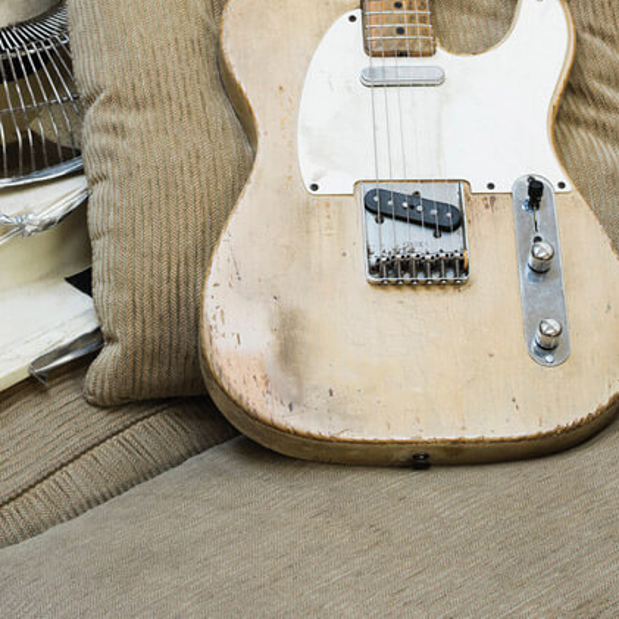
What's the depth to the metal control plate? 5.0 feet
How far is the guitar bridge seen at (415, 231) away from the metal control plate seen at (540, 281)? 0.3 feet
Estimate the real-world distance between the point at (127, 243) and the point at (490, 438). 1.0 feet
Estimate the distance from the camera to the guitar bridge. 5.0 feet
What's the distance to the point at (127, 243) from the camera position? 5.2 feet
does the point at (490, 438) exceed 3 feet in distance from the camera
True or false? True
